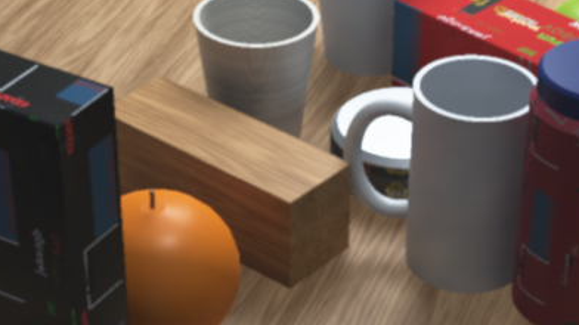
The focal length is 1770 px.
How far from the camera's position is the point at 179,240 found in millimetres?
861

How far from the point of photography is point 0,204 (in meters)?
0.762

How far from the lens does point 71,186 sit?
29.16 inches

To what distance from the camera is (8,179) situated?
2.464 feet

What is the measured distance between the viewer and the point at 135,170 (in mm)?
993

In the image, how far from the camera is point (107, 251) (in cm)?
78.0

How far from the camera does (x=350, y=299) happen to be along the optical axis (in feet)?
3.079
